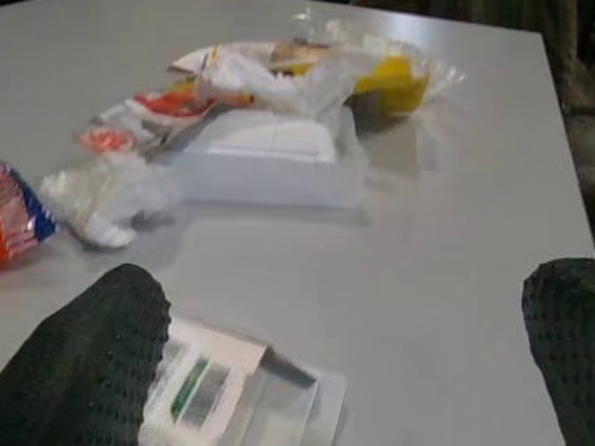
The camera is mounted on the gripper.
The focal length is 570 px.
Which of the spot at column 410, row 154 and the spot at column 208, row 393 is at the front, depth-wise?
Answer:
the spot at column 208, row 393
How far is the spot at column 87, row 234 from where the picture was taken? I need it in centimeters.
Answer:
around 28.4 centimetres
how far away is the spot at column 362, row 378 from the camera in this shot
I need it in centimeters.
Answer:
around 22.9 centimetres
What depth would a depth sensor at the camera report for the spot at column 422, row 230? I need it in centimeters.
Answer:
around 33.8 centimetres
Determine whether the spot at column 107, row 307 or the spot at column 160, row 388 is closer to the camera.
Answer:
the spot at column 107, row 307
